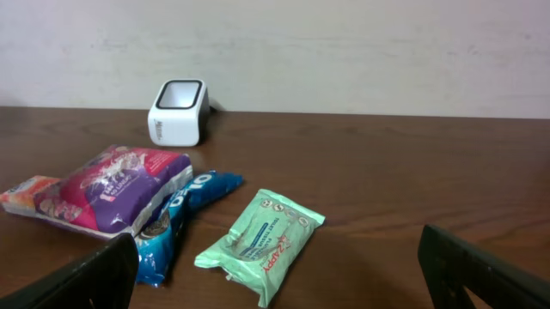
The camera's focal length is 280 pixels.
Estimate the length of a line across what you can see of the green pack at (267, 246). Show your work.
Real size ~ 7.1 cm
Edges: (234, 224), (291, 262)
Apparent size = sqrt((291 - 234)**2 + (262 - 224)**2) = 69 px
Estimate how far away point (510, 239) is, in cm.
30.6
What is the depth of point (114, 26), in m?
0.56
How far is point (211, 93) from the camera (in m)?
0.61
